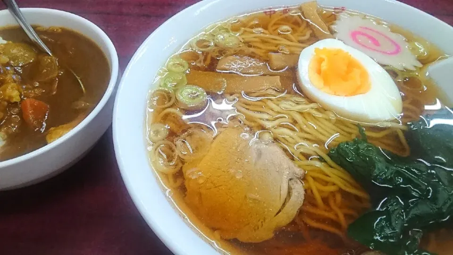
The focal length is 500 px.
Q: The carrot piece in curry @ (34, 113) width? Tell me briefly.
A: About 1.3 centimetres across.
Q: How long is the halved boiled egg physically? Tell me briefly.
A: About 6.0 centimetres, I think.
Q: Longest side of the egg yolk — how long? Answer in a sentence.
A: I'd put the egg yolk at 3.4 centimetres.
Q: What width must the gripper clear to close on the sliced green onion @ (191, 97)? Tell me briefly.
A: Somewhere near 1.6 centimetres.
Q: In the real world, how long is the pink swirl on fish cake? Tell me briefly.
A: Best guess, 3.1 centimetres.
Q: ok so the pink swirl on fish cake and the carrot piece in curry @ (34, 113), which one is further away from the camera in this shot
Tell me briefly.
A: The pink swirl on fish cake, I'd say.
